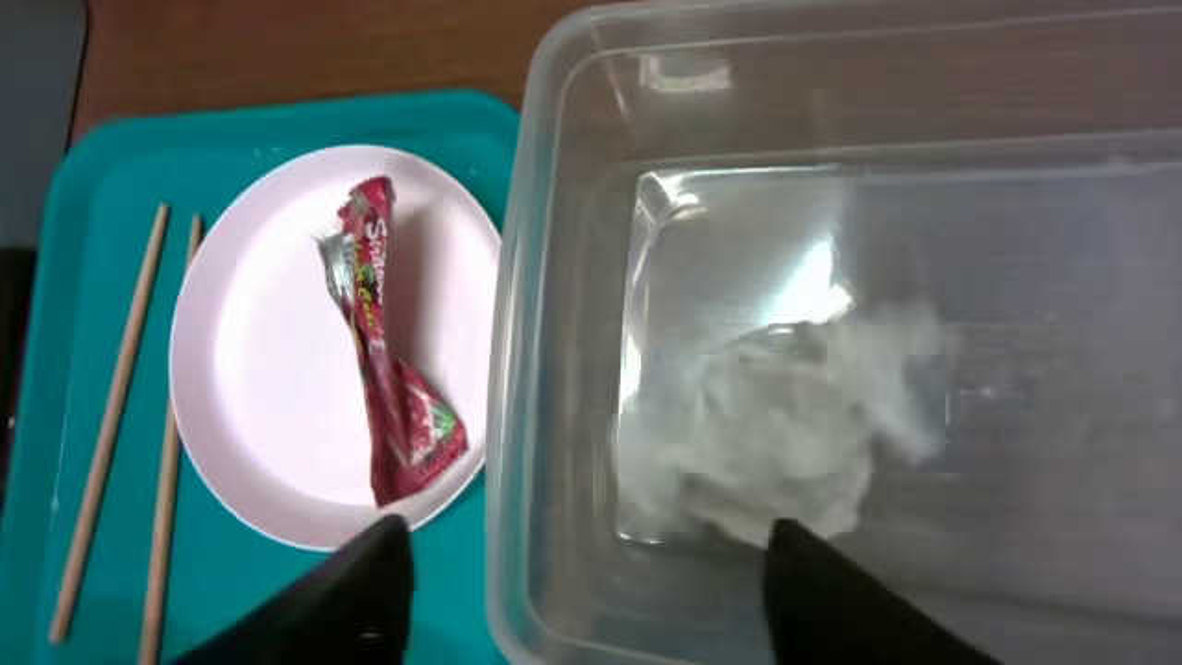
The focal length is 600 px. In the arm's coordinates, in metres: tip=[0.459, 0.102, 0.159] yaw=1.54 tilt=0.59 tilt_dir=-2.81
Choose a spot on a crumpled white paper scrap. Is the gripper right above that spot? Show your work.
Crumpled white paper scrap: at (776, 435)
Where the gripper would land: (677, 457)
Offset right in the image ≈ 0.040 m
Offset up in the image ≈ 0.009 m
Image right, in the arm's axes = (cos(yaw), sin(yaw)) = (cos(1.54), sin(1.54)) = (0.031, 1.000)
Image up, in the arm's axes = (-sin(yaw), cos(yaw)) = (-1.000, 0.031)
Move = offset right × image right + offset up × image up = 0.040 × (0.031, 1.000) + 0.009 × (-1.000, 0.031) = (-0.008, 0.040) m
Target = tip + move = (0.459, 0.102) + (-0.008, 0.040) = (0.451, 0.142) m
Distance to move = √((-0.008)² + 0.040²) = 0.041 m
Lined up (within 0.02 m)? 0.041 ≥ 0.02, so no
